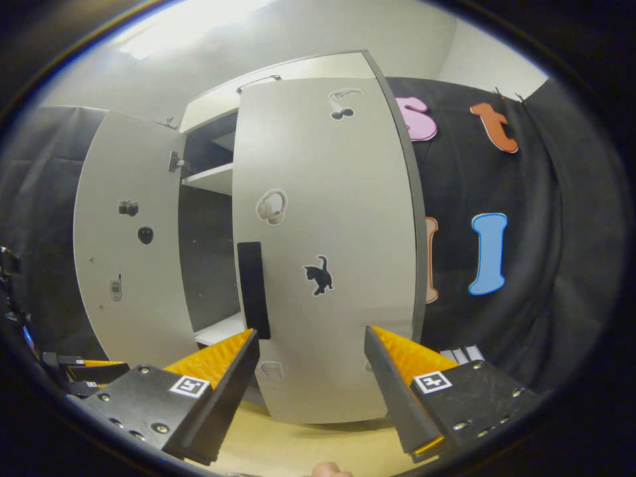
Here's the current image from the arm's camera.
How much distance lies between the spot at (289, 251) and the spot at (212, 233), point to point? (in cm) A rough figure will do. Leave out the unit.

44

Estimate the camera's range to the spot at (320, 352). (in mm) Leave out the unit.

172

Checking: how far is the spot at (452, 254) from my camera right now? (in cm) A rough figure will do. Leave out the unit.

50

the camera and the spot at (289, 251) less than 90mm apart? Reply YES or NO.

NO

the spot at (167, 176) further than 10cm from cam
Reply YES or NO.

YES

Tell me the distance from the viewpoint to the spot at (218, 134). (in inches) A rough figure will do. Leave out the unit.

17

